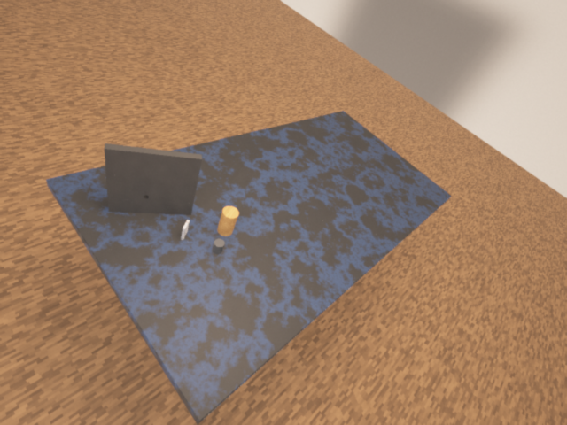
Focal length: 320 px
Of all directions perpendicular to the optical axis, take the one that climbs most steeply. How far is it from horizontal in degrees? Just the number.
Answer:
47
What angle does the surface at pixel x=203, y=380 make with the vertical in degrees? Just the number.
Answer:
90
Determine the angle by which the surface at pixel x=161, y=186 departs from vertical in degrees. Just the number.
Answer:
0
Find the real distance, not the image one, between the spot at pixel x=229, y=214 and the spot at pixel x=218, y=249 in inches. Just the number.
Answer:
4.0
